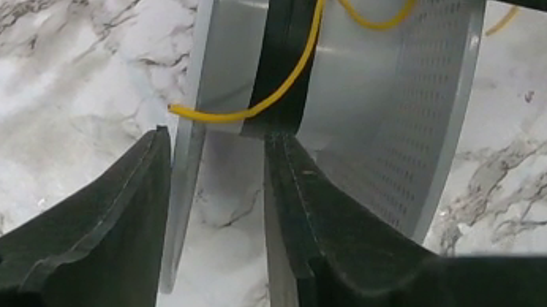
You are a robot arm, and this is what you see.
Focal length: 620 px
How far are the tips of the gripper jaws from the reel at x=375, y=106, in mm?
The reel at x=375, y=106 sits 66 millimeters from the gripper's fingertips.
